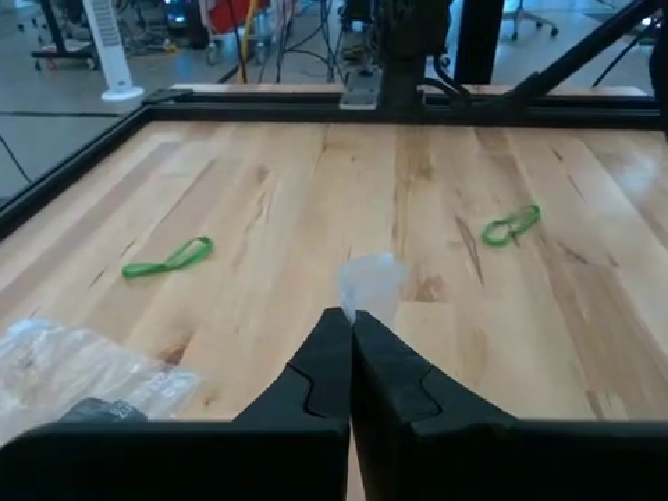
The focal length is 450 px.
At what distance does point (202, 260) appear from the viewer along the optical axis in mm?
378

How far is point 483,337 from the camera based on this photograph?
30.6cm

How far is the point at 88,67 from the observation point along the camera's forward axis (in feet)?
12.652

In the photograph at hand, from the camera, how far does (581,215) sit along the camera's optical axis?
429 millimetres

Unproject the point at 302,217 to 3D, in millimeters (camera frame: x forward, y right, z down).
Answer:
(430, -30, -31)

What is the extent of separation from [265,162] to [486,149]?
0.868ft

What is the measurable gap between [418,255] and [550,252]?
10.9 centimetres

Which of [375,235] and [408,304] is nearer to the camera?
[408,304]

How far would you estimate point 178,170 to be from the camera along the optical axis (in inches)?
20.57

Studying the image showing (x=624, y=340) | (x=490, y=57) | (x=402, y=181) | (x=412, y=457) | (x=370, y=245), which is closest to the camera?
(x=412, y=457)

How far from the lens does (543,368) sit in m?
0.285

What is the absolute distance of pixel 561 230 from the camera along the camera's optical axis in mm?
410

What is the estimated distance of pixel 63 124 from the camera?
2787 mm

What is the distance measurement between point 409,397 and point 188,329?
0.906 ft

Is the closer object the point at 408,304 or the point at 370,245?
the point at 408,304

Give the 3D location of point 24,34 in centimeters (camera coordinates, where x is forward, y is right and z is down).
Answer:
(472.3, -339.8, -237.8)

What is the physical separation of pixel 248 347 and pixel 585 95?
59.9 centimetres
